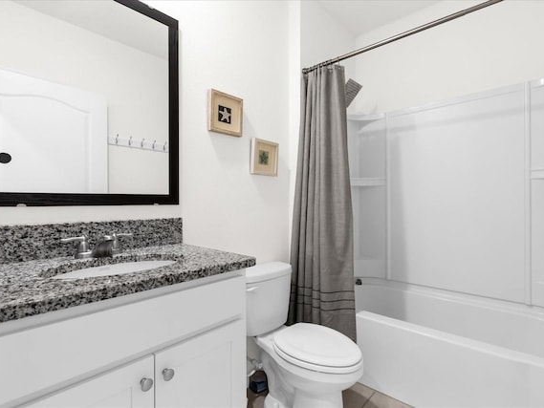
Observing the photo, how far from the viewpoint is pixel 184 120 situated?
4.81 ft

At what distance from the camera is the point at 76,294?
656 millimetres

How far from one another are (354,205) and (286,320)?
1256mm

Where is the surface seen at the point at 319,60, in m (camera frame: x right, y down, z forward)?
(0.37, -1.10, 2.22)

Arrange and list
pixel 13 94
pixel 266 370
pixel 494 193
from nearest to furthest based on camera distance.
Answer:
pixel 13 94 → pixel 266 370 → pixel 494 193

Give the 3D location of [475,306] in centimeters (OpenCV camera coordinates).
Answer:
(140, 70, 197)

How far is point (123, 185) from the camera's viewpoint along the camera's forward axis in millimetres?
1267

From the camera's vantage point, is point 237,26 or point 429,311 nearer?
point 237,26

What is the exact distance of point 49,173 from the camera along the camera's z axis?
1.08 metres

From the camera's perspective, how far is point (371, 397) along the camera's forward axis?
1.63 metres

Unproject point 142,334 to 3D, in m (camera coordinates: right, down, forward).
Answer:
(-0.34, 0.35, 0.78)

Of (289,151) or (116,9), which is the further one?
(289,151)

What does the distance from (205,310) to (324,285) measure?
96 centimetres

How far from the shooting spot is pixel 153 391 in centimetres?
80

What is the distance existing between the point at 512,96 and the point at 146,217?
2348 mm

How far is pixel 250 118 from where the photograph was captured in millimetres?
1800

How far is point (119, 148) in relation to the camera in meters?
1.26

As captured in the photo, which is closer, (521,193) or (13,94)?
(13,94)

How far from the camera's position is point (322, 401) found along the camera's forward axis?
4.30ft

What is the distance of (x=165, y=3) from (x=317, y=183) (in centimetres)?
121

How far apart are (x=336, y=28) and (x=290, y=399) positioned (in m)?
2.69

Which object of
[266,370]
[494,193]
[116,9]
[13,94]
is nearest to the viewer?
[13,94]

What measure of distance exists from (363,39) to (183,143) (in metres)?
2.16
